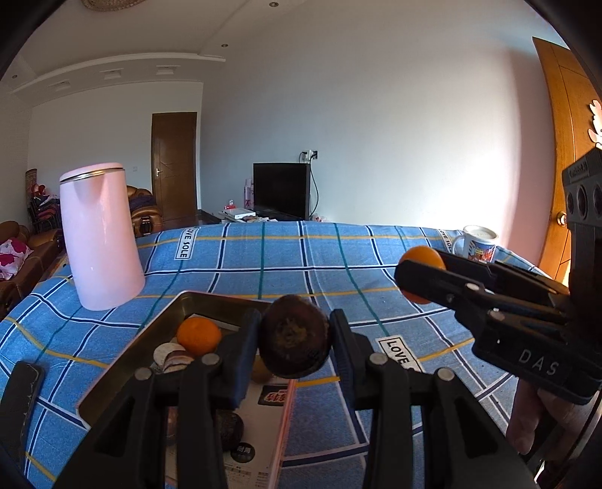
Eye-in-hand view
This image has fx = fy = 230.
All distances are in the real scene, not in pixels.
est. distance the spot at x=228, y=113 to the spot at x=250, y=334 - 3393 millimeters
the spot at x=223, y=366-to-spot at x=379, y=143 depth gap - 1192 millimeters
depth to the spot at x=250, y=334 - 95 millimeters
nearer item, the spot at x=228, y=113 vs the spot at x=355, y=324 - the spot at x=355, y=324
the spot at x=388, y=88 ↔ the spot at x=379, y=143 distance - 392 millimeters
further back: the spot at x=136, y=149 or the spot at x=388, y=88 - the spot at x=136, y=149
